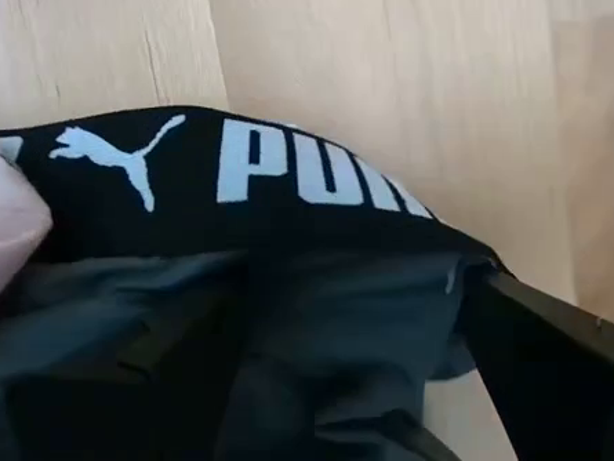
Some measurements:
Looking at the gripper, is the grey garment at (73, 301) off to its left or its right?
Left.
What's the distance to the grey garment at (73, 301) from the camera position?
Roughly 91 millimeters.
